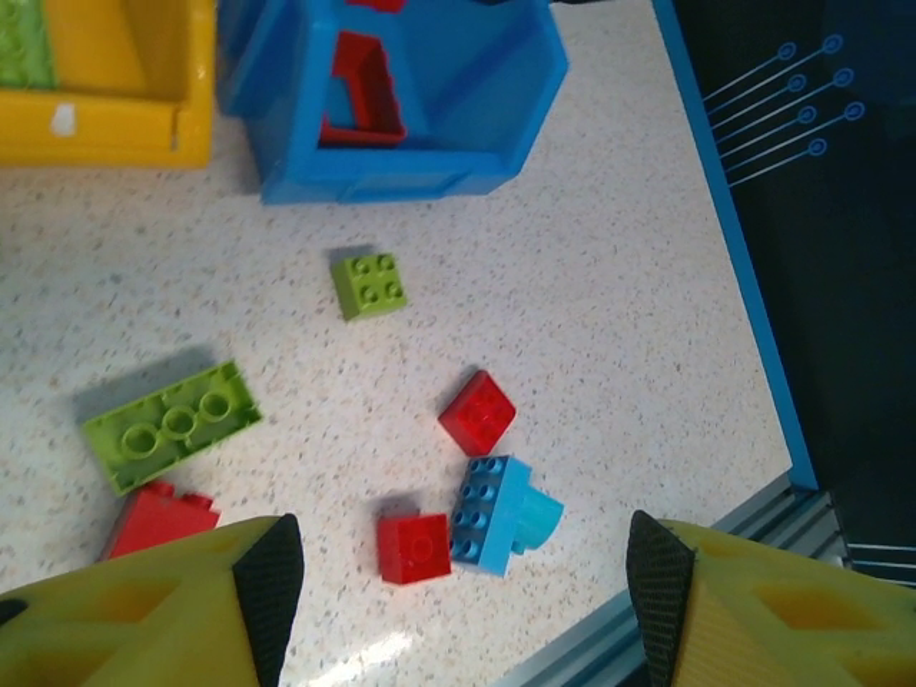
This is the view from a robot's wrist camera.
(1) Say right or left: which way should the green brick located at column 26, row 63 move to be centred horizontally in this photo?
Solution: right
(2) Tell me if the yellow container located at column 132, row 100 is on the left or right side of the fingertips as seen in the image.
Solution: left
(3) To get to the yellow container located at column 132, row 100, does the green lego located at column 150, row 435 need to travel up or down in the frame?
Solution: up
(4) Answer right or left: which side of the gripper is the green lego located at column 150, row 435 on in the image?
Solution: left
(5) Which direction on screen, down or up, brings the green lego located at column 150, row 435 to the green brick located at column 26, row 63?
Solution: up
